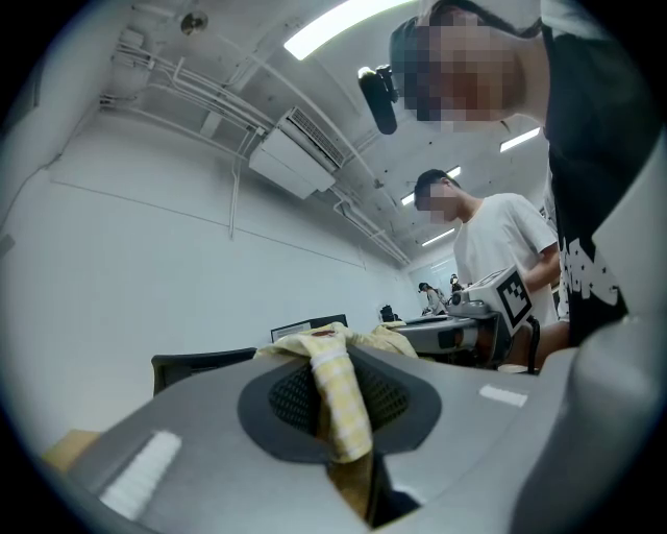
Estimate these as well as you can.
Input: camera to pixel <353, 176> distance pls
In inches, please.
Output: 111.2in
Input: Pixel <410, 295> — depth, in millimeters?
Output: 5500mm
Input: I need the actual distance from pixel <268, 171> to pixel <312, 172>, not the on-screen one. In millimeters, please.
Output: 509mm
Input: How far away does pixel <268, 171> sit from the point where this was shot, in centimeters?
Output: 154.2cm
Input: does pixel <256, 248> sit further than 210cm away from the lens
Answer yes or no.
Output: no
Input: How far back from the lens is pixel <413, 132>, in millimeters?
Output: 2103mm
